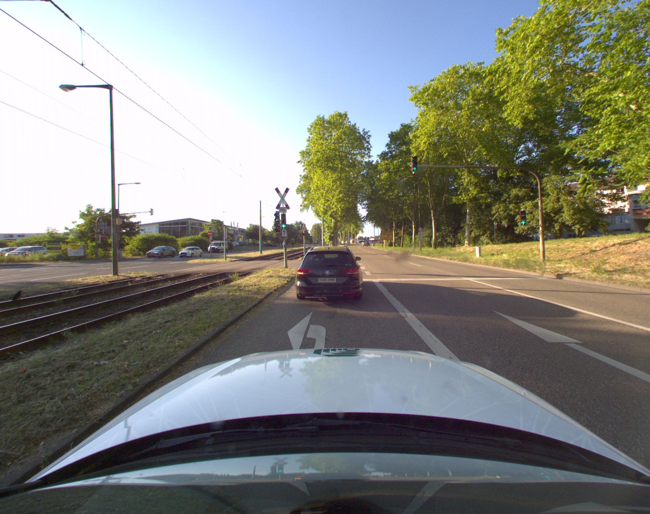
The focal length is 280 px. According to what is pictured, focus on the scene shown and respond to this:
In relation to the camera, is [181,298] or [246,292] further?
[181,298]

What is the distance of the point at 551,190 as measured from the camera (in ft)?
82.5

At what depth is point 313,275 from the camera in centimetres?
688

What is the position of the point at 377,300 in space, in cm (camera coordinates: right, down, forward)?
(137, 111, 734)

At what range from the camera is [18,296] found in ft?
29.3

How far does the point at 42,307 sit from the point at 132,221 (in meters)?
37.8

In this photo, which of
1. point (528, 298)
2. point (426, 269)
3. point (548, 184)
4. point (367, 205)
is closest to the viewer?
point (528, 298)

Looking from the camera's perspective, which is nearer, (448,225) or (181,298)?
(181,298)

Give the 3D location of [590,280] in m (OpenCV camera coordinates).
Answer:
(9.59, 0.84, 9.93)

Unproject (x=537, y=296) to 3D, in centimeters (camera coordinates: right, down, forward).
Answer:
(588, 106, 769)

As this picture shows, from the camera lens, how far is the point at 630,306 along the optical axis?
6.25 meters

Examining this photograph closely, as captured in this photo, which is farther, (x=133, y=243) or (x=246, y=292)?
(x=133, y=243)

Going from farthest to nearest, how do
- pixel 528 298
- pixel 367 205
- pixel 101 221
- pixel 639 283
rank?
pixel 367 205, pixel 101 221, pixel 639 283, pixel 528 298

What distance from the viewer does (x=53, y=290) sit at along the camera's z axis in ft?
35.5

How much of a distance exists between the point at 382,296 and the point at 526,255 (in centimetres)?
1454

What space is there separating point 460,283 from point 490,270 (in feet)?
20.4

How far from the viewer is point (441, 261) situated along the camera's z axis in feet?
76.6

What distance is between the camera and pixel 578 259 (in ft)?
44.0

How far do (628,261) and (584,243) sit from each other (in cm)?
467

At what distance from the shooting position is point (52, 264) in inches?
1180

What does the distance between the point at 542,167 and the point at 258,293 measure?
31.0 metres

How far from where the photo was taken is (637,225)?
39.2 meters

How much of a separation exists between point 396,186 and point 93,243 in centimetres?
4412
